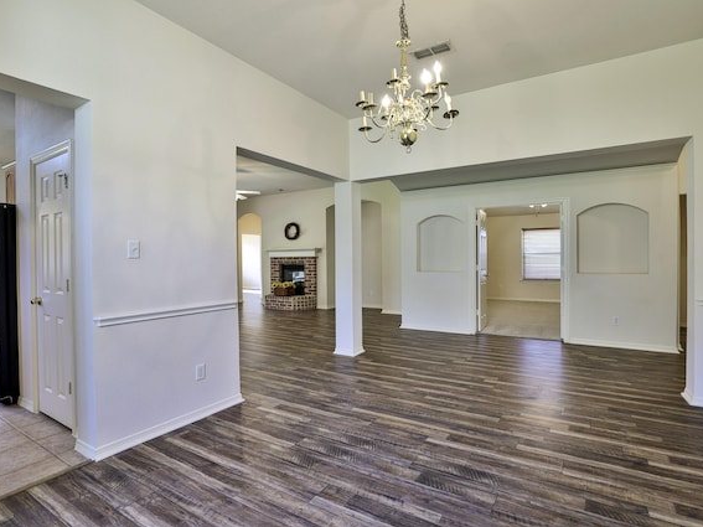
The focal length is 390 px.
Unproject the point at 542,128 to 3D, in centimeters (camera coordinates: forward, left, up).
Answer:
(384, -189, 134)

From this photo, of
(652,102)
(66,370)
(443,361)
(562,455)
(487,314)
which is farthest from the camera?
(487,314)

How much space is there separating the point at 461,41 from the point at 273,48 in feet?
5.13

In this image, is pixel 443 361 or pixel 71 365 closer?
pixel 71 365

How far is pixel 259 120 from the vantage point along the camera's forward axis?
362cm

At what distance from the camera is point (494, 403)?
10.9 ft

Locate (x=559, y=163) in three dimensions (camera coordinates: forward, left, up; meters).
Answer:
(5.03, -2.70, 1.30)

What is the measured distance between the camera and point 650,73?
3394mm

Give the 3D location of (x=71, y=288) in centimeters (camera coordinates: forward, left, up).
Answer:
(270, 196, -17)

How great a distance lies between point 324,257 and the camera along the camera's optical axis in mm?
9835

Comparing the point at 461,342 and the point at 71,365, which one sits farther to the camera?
the point at 461,342

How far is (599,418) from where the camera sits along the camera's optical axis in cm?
300

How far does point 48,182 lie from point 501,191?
18.7ft

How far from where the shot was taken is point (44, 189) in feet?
10.1

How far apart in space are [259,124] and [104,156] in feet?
4.89

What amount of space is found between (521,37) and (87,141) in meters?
3.30

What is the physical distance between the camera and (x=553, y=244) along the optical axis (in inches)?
421

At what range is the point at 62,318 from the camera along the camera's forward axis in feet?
9.51

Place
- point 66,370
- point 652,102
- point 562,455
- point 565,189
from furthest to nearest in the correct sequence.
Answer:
point 565,189 > point 652,102 > point 66,370 > point 562,455

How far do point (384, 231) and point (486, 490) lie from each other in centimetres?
729

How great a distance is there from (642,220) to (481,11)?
445 cm

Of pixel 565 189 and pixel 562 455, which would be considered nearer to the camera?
pixel 562 455

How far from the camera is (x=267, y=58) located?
11.2 ft
